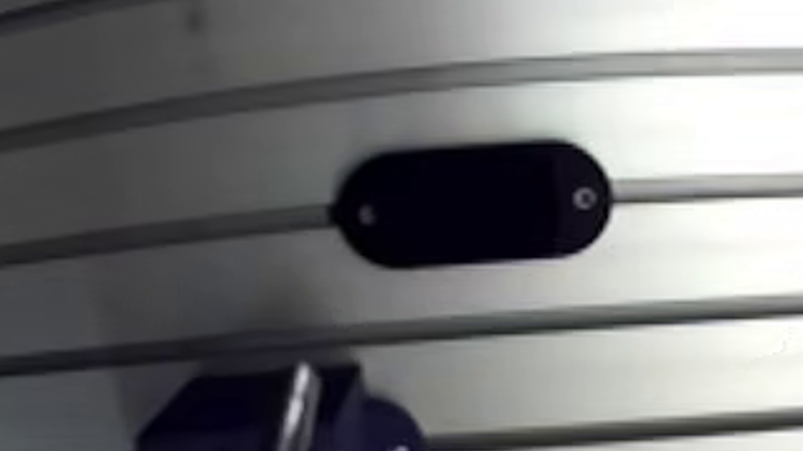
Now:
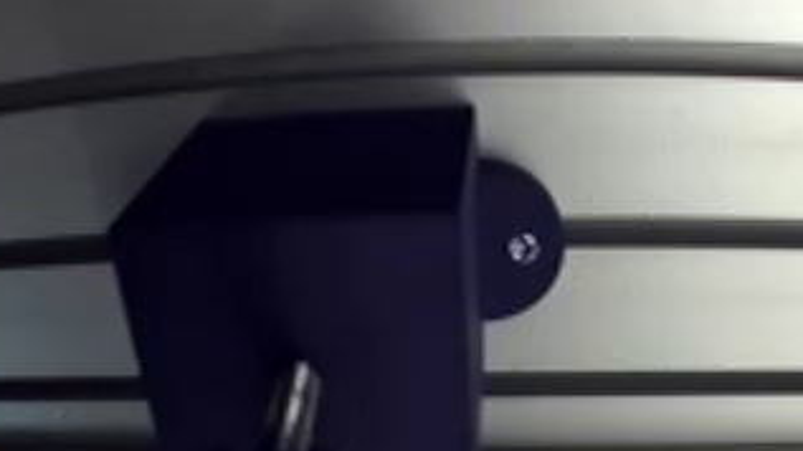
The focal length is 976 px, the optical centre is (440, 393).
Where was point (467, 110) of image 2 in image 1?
[356, 367]
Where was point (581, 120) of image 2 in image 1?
[434, 370]
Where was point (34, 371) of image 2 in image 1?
out of view
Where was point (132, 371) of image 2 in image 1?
out of view
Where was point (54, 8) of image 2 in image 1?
[93, 303]
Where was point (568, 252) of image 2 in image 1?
out of view
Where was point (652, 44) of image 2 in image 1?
[477, 316]
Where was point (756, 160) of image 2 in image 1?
[554, 387]
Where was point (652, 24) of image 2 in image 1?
[473, 303]
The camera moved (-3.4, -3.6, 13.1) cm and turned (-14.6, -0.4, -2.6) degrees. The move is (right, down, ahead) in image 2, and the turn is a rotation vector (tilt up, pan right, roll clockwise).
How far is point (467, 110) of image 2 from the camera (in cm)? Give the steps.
Same point in image 1: (356, 367)
Lens distortion: too large to triangulate
Estimated depth ≈ 23.7 cm
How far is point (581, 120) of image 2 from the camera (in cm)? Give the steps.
Same point in image 1: (434, 370)
Lens distortion: too large to triangulate
Estimated depth ≈ 24.4 cm
